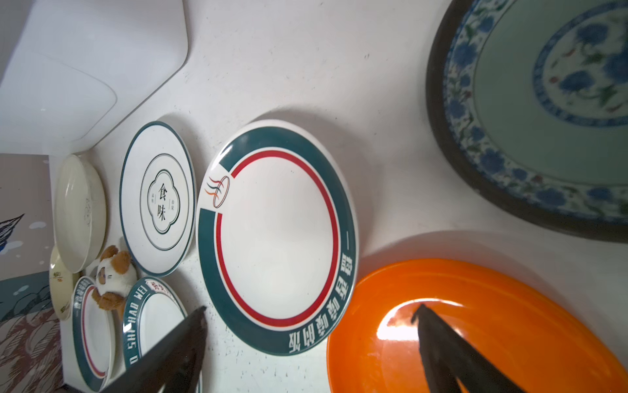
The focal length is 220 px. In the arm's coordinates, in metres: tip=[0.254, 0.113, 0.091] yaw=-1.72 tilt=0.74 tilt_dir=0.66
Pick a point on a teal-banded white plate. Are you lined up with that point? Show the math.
Teal-banded white plate: pixel (278, 227)
Where the gripper would land, going straight down: (357, 279)
Error right in the image ~ -0.084 m
Error up in the image ~ 0.023 m
Image right, in the arm's axes = (cos(yaw), sin(yaw)) = (cos(-1.72), sin(-1.72)) = (-0.149, -0.989)
Image up, in the arm's axes = (-sin(yaw), cos(yaw)) = (0.989, -0.149)
Move = error right * image right + error up * image up = -0.084 * (-0.149, -0.989) + 0.023 * (0.989, -0.149) = (0.035, 0.080) m
Goal = tip + move = (0.254, 0.113) + (0.035, 0.080) = (0.289, 0.193) m
Distance to move = sqrt(0.035**2 + 0.080**2) = 0.087 m
Lined up (within 0.02 m)? 0.087 >= 0.02, so no
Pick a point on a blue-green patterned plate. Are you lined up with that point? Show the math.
Blue-green patterned plate: pixel (528, 68)
Where the gripper would land, going straight down: (357, 279)
Error right in the image ~ 0.087 m
Error up in the image ~ 0.113 m
Image right, in the arm's axes = (cos(yaw), sin(yaw)) = (cos(-1.72), sin(-1.72)) = (-0.149, -0.989)
Image up, in the arm's axes = (-sin(yaw), cos(yaw)) = (0.989, -0.149)
Move = error right * image right + error up * image up = 0.087 * (-0.149, -0.989) + 0.113 * (0.989, -0.149) = (0.099, -0.103) m
Goal = tip + move = (0.254, 0.113) + (0.099, -0.103) = (0.353, 0.010) m
Distance to move = sqrt(0.099**2 + (-0.103)**2) = 0.143 m
Lined up (within 0.02 m)? 0.143 >= 0.02, so no
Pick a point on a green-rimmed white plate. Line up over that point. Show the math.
Green-rimmed white plate: pixel (158, 189)
Where the gripper would land, going straight down: (357, 279)
Error right in the image ~ -0.282 m
Error up in the image ~ 0.059 m
Image right, in the arm's axes = (cos(yaw), sin(yaw)) = (cos(-1.72), sin(-1.72)) = (-0.149, -0.989)
Image up, in the arm's axes = (-sin(yaw), cos(yaw)) = (0.989, -0.149)
Move = error right * image right + error up * image up = -0.282 * (-0.149, -0.989) + 0.059 * (0.989, -0.149) = (0.100, 0.270) m
Goal = tip + move = (0.254, 0.113) + (0.100, 0.270) = (0.354, 0.383) m
Distance to move = sqrt(0.100**2 + 0.270**2) = 0.288 m
Lined up before the move (within 0.02 m)? 0.288 >= 0.02, so no
